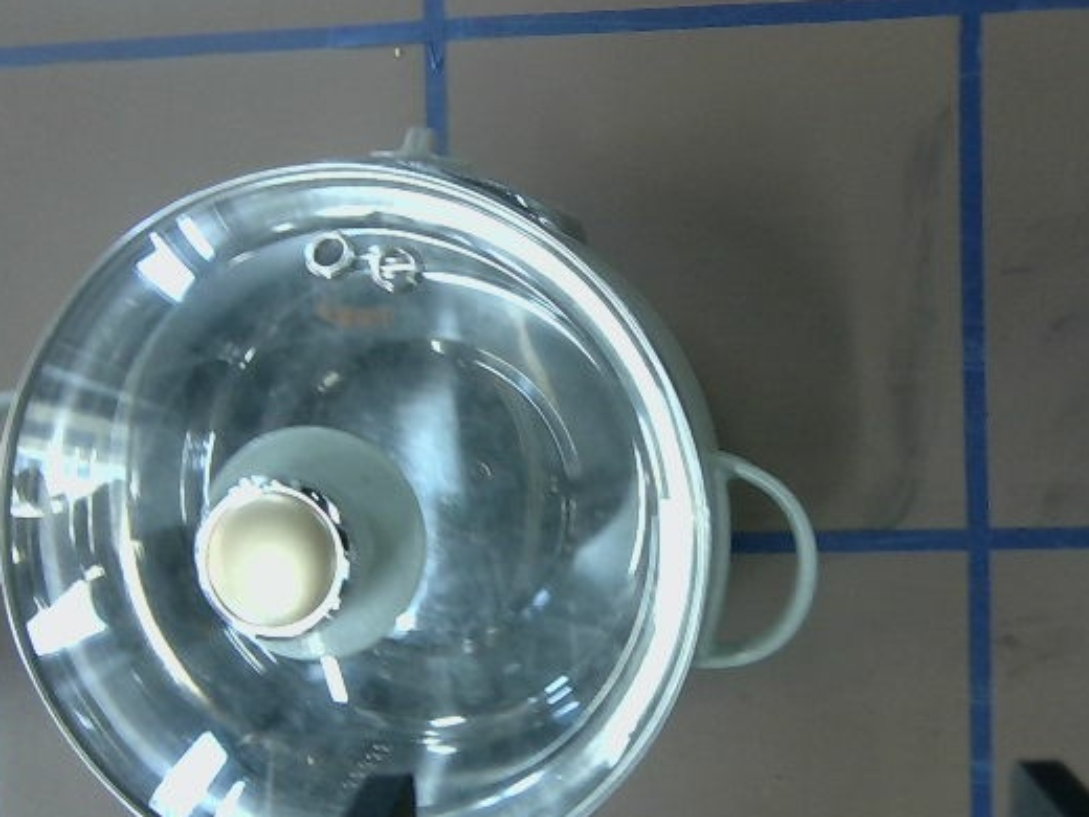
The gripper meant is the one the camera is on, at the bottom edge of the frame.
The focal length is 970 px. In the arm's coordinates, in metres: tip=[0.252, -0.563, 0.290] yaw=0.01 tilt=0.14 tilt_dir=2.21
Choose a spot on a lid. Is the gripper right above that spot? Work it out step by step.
Lid: pixel (357, 493)
Where the gripper would land: (711, 617)
Error right in the image ≈ -0.101 m
Error up in the image ≈ 0.044 m
Image right, in the arm's axes = (cos(yaw), sin(yaw)) = (cos(0.01), sin(0.01)) = (1.000, 0.010)
Image up, in the arm's axes = (-sin(yaw), cos(yaw)) = (-0.010, 1.000)
Move = error right × image right + error up × image up = -0.101 × (1.000, 0.010) + 0.044 × (-0.010, 1.000) = (-0.101, 0.043) m
Target = tip + move = (0.252, -0.563) + (-0.101, 0.043) = (0.151, -0.520) m
Distance to move = √((-0.101)² + 0.043²) = 0.110 m
Lined up (within 0.02 m)? 0.110 ≥ 0.02, so no
